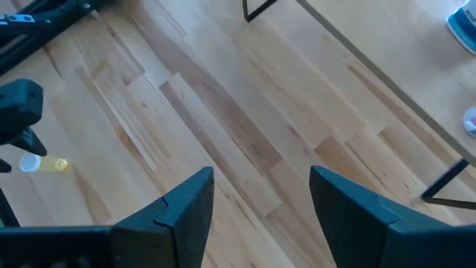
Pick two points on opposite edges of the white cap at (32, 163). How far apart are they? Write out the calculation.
Real span ≈ 2.9 cm
Edge pixels: (20, 163), (40, 163)
Span in the image = 40 - 20 = 20 px
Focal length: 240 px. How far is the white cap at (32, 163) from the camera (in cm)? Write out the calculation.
Depth = focal length · real span / span in the image = 240 · 2.9 / 20 = 34.8 cm
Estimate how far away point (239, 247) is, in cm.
35.7
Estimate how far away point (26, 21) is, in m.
0.41
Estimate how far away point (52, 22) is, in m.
0.43
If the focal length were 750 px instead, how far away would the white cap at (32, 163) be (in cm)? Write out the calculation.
Depth = focal length · real span / span in the image = 750 · 2.9 / 20 = 108.8 cm
